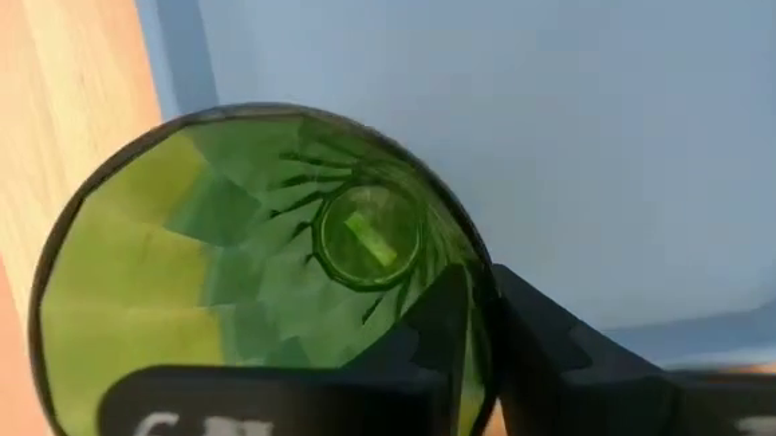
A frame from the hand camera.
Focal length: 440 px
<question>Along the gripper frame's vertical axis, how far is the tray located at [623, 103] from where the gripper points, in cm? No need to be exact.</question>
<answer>up by 3 centimetres</answer>
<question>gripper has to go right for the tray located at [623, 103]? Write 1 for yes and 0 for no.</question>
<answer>1</answer>
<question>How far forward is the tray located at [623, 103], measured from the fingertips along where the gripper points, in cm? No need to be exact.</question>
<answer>15 centimetres</answer>
